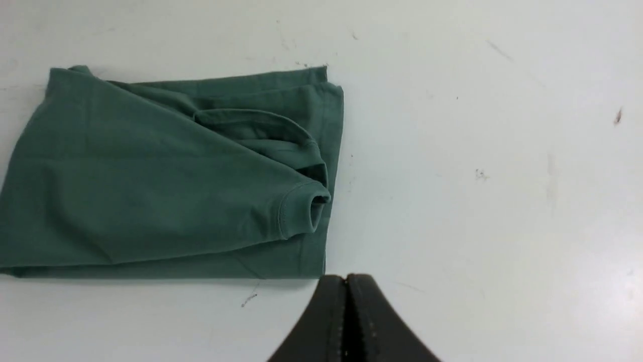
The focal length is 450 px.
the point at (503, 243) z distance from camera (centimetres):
42.3
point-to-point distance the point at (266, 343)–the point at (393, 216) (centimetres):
16.6
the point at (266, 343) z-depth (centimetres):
40.3
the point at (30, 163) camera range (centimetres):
44.6
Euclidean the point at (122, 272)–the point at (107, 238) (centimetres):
4.0
